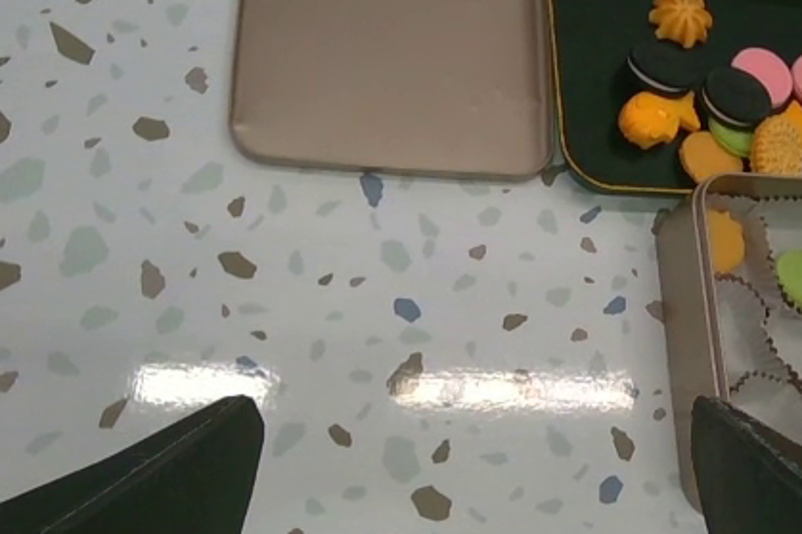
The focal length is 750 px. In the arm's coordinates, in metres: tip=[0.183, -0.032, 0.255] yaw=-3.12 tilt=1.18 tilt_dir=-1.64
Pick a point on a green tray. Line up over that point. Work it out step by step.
Green tray: at (601, 50)
Going straight down, the gripper lands at: (392, 486)
Error right in the image ≈ 0.122 m
Error up in the image ≈ 0.275 m
Image right, in the arm's axes = (cos(yaw), sin(yaw)) = (cos(-3.12), sin(-3.12)) = (-1.000, -0.022)
Image up, in the arm's axes = (-sin(yaw), cos(yaw)) = (0.022, -1.000)
Move = error right × image right + error up × image up = 0.122 × (-1.000, -0.022) + 0.275 × (0.022, -1.000) = (-0.116, -0.278) m
Goal = tip + move = (0.183, -0.032) + (-0.116, -0.278) = (0.067, -0.310) m
Length of the move = √((-0.116)² + (-0.278)²) = 0.301 m
Lined up already (within 0.02 m)? 0.301 ≥ 0.02, so no
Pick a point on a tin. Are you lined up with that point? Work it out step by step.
Tin: at (674, 337)
Going straight down, the gripper lands at: (392, 486)
Error right in the image ≈ 0.154 m
Error up in the image ≈ 0.083 m
Image right, in the arm's axes = (cos(yaw), sin(yaw)) = (cos(-3.12), sin(-3.12)) = (-1.000, -0.022)
Image up, in the arm's axes = (-sin(yaw), cos(yaw)) = (0.022, -1.000)
Move = error right × image right + error up × image up = 0.154 × (-1.000, -0.022) + 0.083 × (0.022, -1.000) = (-0.152, -0.086) m
Goal = tip + move = (0.183, -0.032) + (-0.152, -0.086) = (0.031, -0.118) m
Length of the move = √((-0.152)² + (-0.086)²) = 0.175 m
Lined up (within 0.02 m)? 0.175 ≥ 0.02, so no
